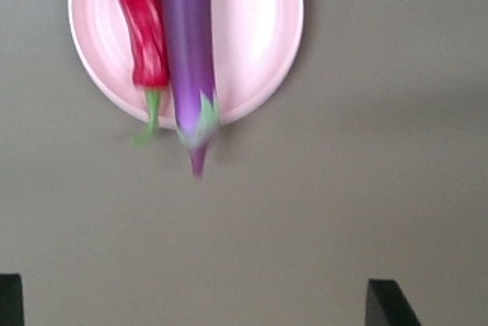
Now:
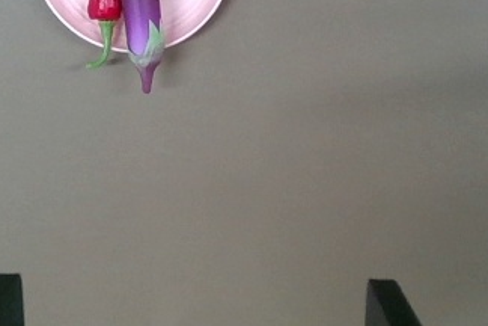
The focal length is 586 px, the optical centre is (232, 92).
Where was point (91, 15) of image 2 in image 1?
[135, 83]
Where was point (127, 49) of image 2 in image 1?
[175, 124]
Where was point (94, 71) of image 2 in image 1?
[138, 145]
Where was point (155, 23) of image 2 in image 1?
[209, 96]
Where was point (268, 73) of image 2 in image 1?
[343, 151]
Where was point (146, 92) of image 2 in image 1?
[197, 174]
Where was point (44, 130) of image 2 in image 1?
[82, 207]
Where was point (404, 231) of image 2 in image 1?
out of view
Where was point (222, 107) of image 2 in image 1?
[286, 190]
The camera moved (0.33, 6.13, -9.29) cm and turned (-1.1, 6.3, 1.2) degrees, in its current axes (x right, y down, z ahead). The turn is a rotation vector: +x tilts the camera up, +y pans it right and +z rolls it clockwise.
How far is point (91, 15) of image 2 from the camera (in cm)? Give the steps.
In image 1: (135, 83)
Lens distortion: small
With the camera's turn undone = (135, 83) rotated by (1.1, -6.3, -1.2) degrees = (67, 74)
Disparity in y = 74 - 15 = 59 px
Pixels from centre = 74 - 92 = -18 px
Depth = (focal length * move down - pixels from centre * move ahead) / disparity = (586 * 6.13 - (-18) * (-9.29)) / 59 = (3592.18 - 167.22) / 59 = 3424.96 / 59 = 58.1 cm
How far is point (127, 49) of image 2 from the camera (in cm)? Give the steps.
In image 1: (175, 124)
Lens distortion: small
With the camera's turn undone = (175, 124) rotated by (1.1, -6.3, -1.2) degrees = (110, 115)
Disparity in y = 115 - 49 = 66 px
Pixels from centre = 115 - 92 = 23 px
Depth = (focal length * move down - pixels from centre * move ahead) / disparity = (586 * 6.13 - 23 * (-9.29)) / 66 = (3592.18 - (-213.67)) / 66 = 3805.85 / 66 = 57.7 cm
